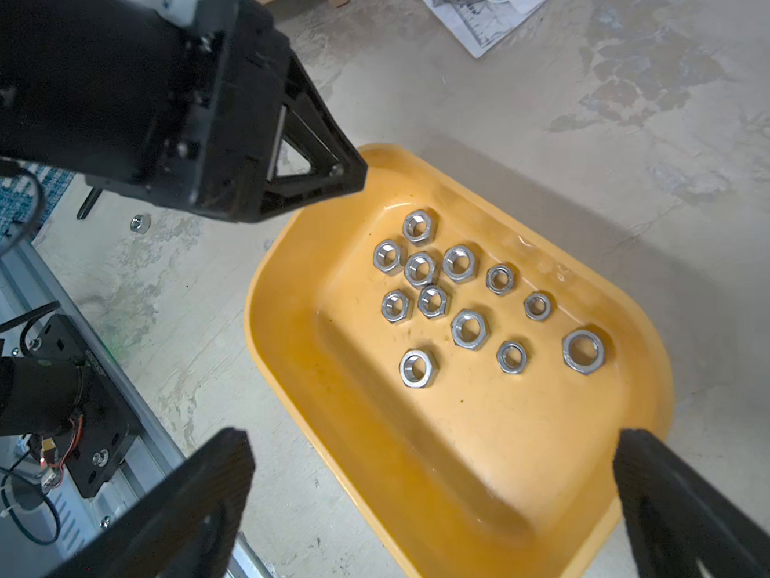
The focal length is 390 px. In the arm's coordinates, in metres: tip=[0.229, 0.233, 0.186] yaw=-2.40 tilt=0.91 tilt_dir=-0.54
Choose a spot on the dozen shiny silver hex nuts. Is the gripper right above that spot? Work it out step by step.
Dozen shiny silver hex nuts: at (433, 300)
Where the gripper would land: (530, 428)
Gap right in the image ≈ -0.064 m
Gap up in the image ≈ 0.079 m
Image right, in the arm's axes = (cos(yaw), sin(yaw)) = (cos(-2.40), sin(-2.40)) = (-0.737, -0.675)
Image up, in the arm's axes = (-sin(yaw), cos(yaw)) = (0.675, -0.737)
Move = gap right · image right + gap up · image up = -0.064 · (-0.737, -0.675) + 0.079 · (0.675, -0.737) = (0.100, -0.015) m
New position = tip + move = (0.229, 0.233) + (0.100, -0.015) = (0.329, 0.218) m
Distance to move = √(0.100² + (-0.015)²) = 0.101 m
Lined up (within 0.02 m)? 0.101 ≥ 0.02, so no
